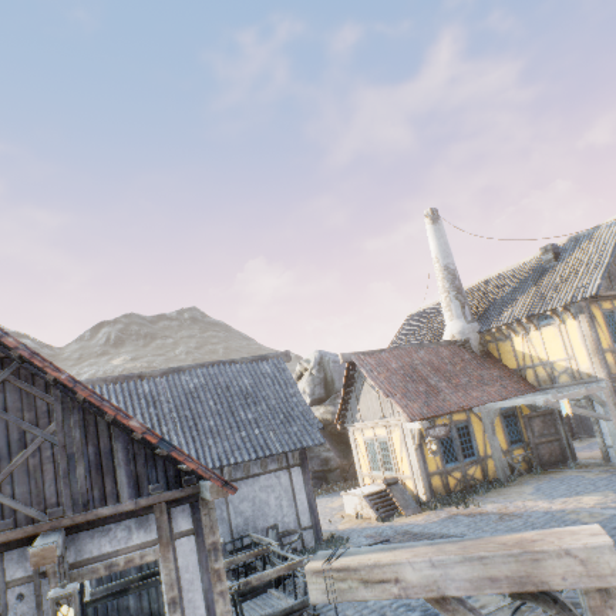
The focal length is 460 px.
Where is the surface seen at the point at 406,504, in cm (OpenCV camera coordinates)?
(333, 675, 1507)

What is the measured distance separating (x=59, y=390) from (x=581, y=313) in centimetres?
1687

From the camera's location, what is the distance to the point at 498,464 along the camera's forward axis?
16.4 m

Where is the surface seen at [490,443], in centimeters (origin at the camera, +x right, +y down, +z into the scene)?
(677, 512, 1673)

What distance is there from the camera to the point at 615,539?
9.40 metres

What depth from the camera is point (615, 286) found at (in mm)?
17223

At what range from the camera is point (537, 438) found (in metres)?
17.4

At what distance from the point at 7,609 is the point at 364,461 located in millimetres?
14215

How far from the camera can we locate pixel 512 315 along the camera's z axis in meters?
18.8

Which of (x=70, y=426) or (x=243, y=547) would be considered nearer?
(x=70, y=426)

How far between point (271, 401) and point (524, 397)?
977cm

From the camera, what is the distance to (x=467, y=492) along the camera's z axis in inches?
602

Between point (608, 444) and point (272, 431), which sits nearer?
point (272, 431)

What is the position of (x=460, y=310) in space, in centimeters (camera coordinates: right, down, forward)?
(682, 26, 2060)

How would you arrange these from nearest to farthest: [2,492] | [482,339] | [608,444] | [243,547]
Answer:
[2,492]
[243,547]
[608,444]
[482,339]

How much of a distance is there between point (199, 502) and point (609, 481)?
13.3m

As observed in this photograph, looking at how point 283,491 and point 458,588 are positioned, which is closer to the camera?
point 458,588

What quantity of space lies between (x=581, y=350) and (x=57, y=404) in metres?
17.0

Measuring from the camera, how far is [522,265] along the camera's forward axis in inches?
854

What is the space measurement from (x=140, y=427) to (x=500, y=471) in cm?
1459

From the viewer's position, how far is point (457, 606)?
2.22 m

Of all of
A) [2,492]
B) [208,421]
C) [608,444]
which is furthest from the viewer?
[608,444]

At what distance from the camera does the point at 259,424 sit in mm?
12947
